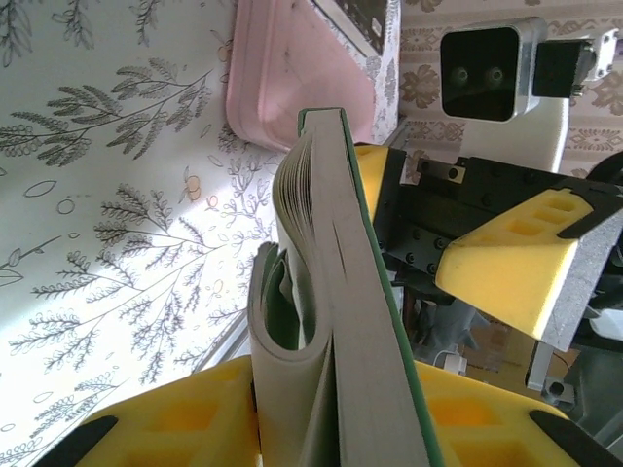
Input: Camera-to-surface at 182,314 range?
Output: approx. 8.4in
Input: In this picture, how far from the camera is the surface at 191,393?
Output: approx. 2.8in
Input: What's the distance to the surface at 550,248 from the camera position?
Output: approx. 4.4in
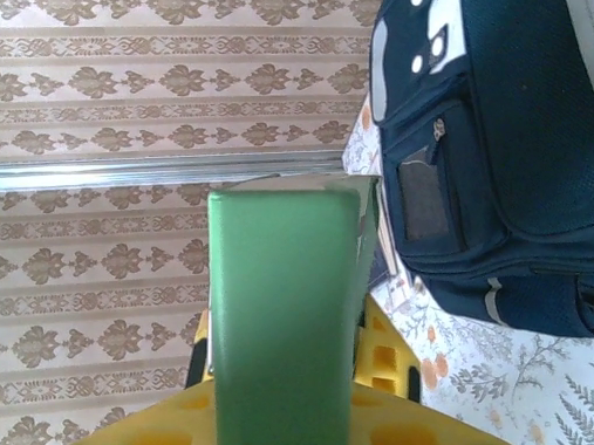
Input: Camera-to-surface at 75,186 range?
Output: approx. 33.9in
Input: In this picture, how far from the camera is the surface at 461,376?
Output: approx. 20.3in
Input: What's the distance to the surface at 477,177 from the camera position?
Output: approx. 12.7in
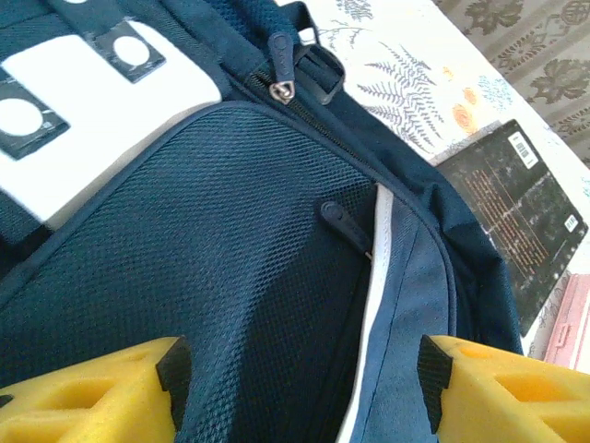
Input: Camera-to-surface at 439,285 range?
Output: approx. 6.8in
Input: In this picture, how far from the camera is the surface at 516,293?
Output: approx. 11.3in
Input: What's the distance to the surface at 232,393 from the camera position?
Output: approx. 4.7in
